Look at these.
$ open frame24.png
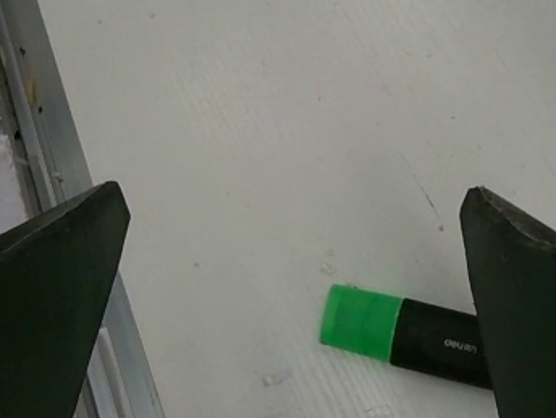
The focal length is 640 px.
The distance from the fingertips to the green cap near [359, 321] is 5.2 inches.
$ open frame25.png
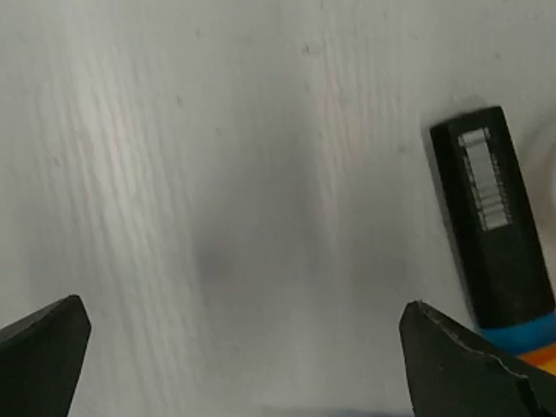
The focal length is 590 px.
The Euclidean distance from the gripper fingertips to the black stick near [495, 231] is 3.8 inches.
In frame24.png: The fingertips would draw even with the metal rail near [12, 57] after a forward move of 8.4 inches.
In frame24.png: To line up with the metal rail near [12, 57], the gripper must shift left.
